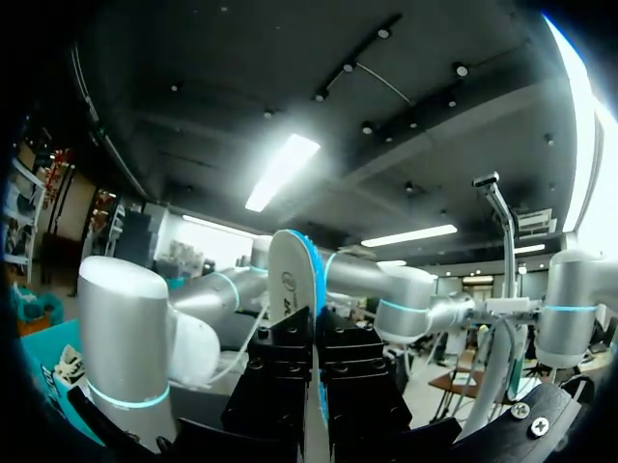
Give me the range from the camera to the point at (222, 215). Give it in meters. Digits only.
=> 4.817
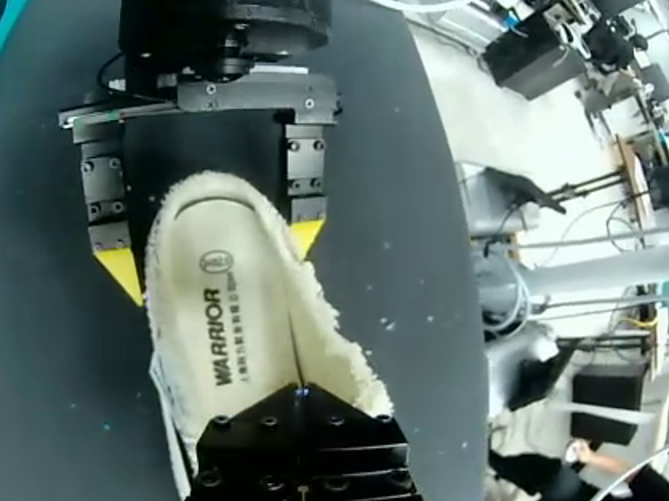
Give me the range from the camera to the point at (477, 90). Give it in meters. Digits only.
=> 1.675
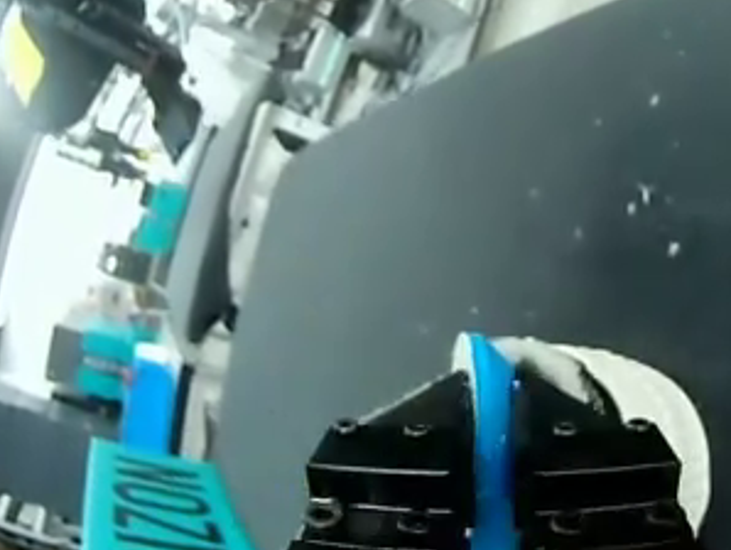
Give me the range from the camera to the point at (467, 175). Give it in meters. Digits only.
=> 0.263
